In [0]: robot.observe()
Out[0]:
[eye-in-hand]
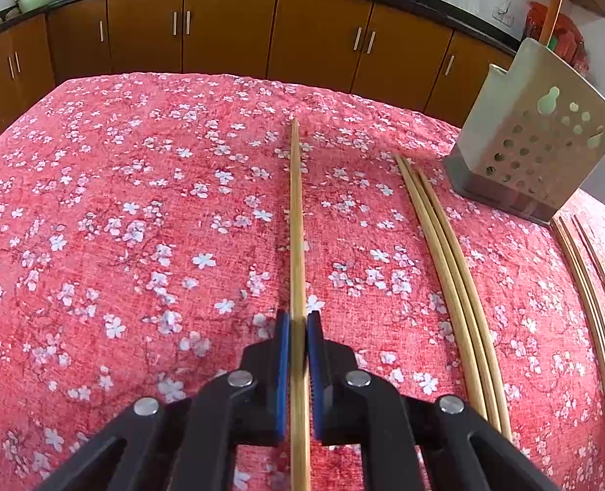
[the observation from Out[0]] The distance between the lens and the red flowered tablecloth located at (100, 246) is 13 cm.
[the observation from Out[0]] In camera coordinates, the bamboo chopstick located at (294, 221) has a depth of 16 cm.
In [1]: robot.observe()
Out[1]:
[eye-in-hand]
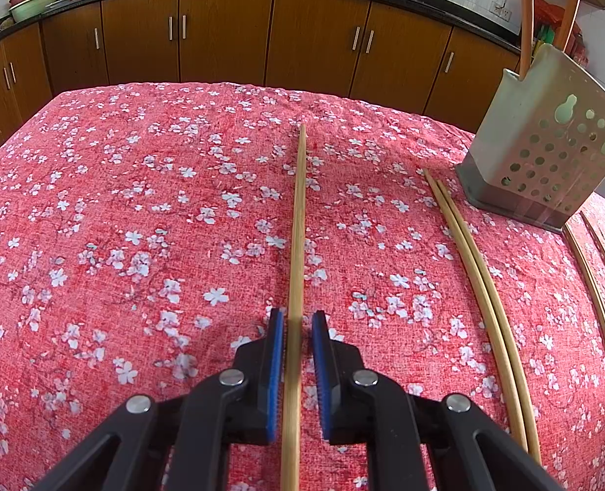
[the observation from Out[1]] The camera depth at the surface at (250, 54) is 103 cm.
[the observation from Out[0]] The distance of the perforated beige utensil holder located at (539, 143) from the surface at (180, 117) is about 29 cm.
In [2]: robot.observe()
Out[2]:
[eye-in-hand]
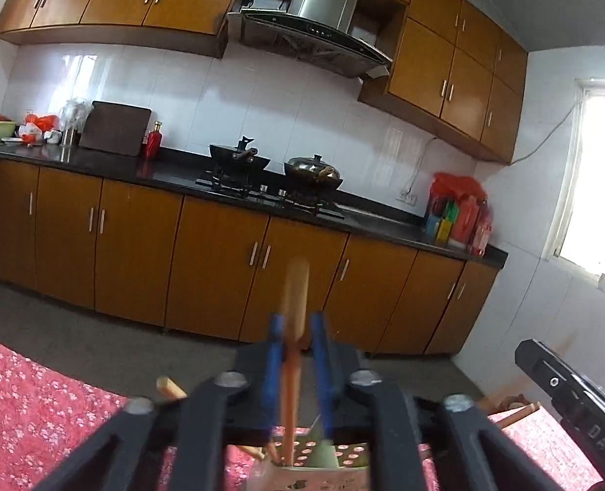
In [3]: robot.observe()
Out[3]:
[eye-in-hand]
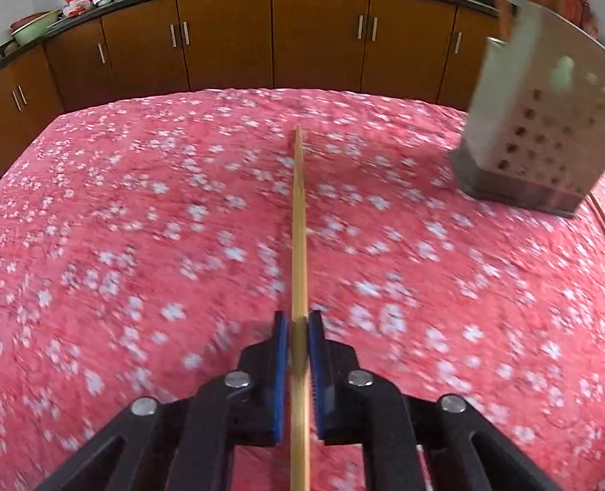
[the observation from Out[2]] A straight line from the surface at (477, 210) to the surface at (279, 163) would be 131 cm long.
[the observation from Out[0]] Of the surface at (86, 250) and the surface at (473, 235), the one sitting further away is the surface at (473, 235).
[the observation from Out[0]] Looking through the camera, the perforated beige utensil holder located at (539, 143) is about 17 cm away.
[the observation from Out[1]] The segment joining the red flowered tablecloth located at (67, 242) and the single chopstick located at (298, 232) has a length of 13 cm.
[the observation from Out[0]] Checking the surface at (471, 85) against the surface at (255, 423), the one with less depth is the surface at (255, 423).
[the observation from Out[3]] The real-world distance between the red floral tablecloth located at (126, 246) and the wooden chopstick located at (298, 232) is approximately 10 cm.
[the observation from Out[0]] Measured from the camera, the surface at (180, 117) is 22 cm away.
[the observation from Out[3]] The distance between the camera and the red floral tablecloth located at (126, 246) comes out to 15 cm.
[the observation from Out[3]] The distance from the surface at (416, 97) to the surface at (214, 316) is 138 cm.
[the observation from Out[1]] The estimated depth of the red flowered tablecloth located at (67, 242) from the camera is 13 cm.
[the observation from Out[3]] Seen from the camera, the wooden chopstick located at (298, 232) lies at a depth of 16 cm.
